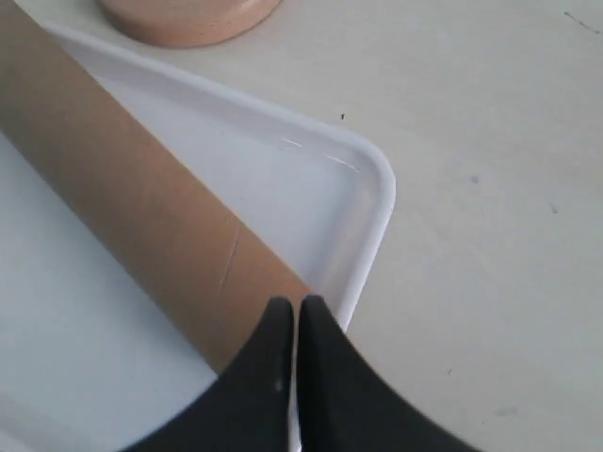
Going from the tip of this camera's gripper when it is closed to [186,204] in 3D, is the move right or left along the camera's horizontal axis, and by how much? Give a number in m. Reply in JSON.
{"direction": "left", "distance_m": 0.048}

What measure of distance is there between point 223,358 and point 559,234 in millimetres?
173

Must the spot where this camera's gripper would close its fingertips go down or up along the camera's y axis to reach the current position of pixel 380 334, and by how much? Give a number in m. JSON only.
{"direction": "down", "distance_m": 0.029}

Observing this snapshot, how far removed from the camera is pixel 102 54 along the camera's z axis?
0.28 metres

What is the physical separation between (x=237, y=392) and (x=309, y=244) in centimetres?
16.4

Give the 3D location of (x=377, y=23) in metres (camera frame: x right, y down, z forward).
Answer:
(0.047, -0.111, 0.284)

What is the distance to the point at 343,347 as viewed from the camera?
9.0 cm

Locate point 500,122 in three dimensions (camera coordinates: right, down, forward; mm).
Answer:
(110, -46, 256)

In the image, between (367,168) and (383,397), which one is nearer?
(383,397)

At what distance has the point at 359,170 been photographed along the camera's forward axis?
247 millimetres

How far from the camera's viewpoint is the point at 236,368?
0.08 metres

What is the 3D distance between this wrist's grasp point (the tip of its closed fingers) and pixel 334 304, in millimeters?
105

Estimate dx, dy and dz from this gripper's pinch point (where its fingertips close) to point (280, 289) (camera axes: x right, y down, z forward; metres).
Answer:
(-0.007, 0.001, 0.063)

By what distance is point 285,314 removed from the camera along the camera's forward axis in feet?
0.34

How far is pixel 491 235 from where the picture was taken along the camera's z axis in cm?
23.5

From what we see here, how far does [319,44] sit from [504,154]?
0.12 m

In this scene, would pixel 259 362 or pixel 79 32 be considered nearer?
pixel 259 362

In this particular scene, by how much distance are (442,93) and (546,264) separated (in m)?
0.11

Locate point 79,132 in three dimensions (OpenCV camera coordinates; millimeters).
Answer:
(-99, -33, 210)

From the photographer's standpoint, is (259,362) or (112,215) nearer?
(259,362)

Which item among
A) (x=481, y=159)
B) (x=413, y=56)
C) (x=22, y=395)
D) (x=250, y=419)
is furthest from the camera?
(x=413, y=56)

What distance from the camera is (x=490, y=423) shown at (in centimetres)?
20.6

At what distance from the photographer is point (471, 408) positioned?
0.21 m

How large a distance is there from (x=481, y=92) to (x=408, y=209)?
0.08m

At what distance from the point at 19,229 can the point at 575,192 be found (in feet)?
0.95

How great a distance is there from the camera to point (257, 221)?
0.24 meters

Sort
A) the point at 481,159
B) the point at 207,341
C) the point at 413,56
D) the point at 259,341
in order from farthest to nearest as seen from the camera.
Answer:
the point at 413,56, the point at 481,159, the point at 207,341, the point at 259,341
